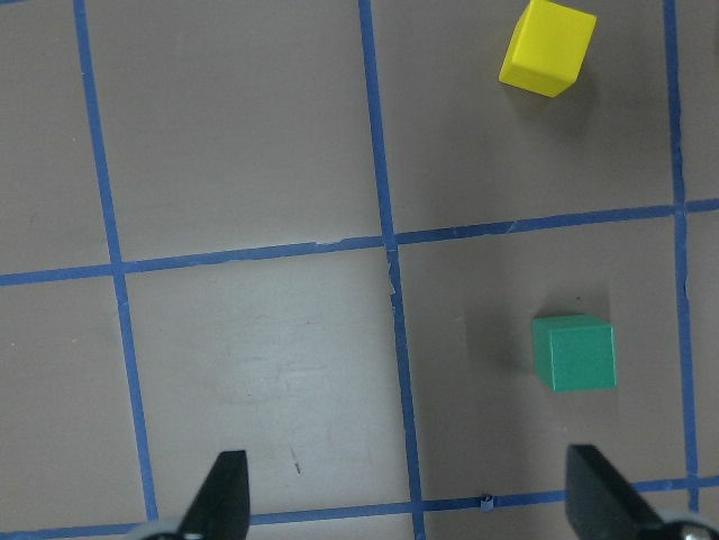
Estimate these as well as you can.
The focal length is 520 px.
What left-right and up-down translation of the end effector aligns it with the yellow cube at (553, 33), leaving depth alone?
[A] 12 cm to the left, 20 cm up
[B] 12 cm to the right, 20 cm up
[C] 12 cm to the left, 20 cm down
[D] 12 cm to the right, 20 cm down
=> [B] 12 cm to the right, 20 cm up
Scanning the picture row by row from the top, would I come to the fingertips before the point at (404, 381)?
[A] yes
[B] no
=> [B] no
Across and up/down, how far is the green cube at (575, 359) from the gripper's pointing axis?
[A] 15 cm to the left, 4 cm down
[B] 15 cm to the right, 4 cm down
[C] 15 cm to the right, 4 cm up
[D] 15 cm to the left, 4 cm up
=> [B] 15 cm to the right, 4 cm down
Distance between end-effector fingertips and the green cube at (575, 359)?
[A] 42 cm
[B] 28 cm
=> [B] 28 cm
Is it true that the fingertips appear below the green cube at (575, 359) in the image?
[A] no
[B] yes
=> [B] yes
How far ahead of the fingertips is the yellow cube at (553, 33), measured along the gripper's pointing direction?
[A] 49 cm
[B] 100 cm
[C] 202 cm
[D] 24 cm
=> [D] 24 cm
